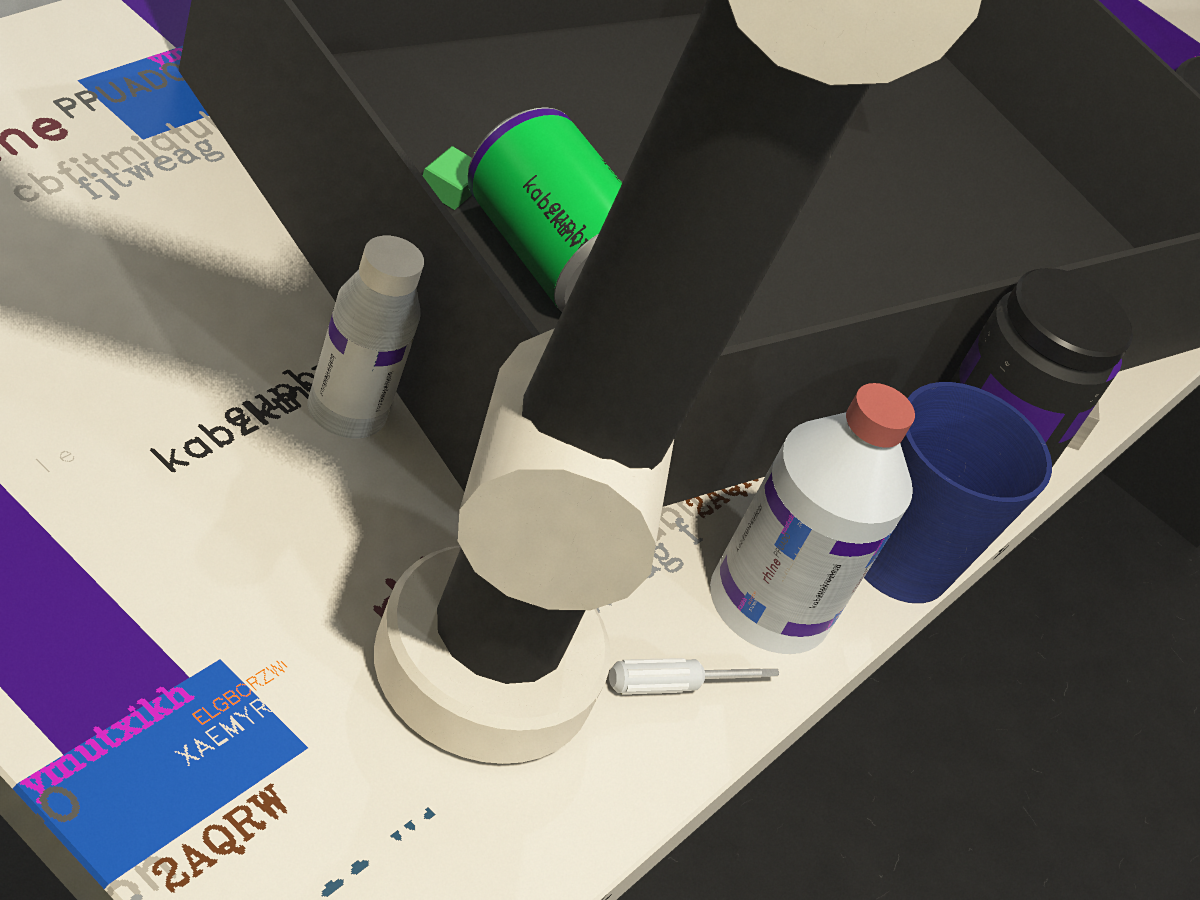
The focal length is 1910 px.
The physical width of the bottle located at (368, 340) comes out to 41 millimeters.
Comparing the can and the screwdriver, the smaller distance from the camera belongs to the screwdriver.
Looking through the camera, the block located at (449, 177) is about 1143 millimeters away.
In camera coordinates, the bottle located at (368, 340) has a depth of 951 millimeters.
